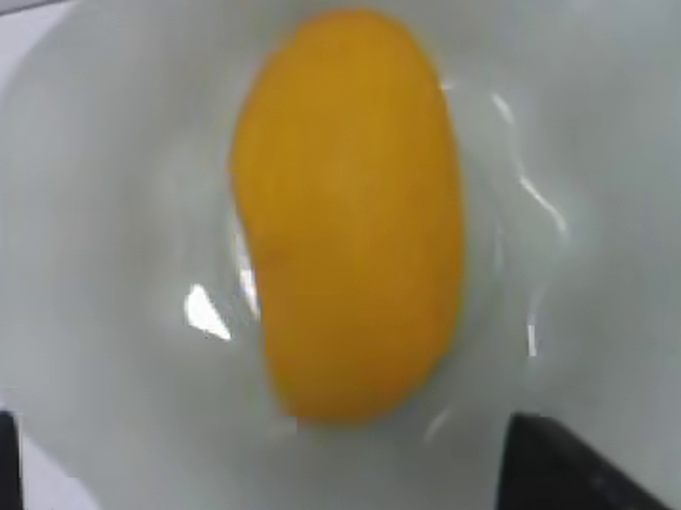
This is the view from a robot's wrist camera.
Question: Let me know the depth of the plate seen at x=619, y=153. Tell me briefly.
Answer: It's roughly 27.9 cm from the lens.

Question: Kindly provide the distance between the plate seen at x=619, y=153 and the spot at x=421, y=46. Tell me briefly.
Answer: My estimate is 6.4 cm.

Question: Judge whether the spot at x=668, y=368 lies more than 10 cm away from the camera.
Answer: yep

Question: Check: the spot at x=136, y=164 nearer than 10 cm to camera?
Answer: nope

